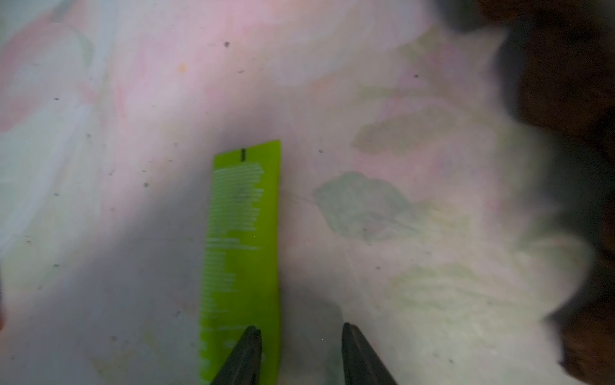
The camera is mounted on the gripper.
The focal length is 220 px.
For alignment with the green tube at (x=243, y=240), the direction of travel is left.
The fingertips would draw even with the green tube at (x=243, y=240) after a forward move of 0.7 inches.
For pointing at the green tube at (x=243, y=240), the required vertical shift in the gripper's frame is up.
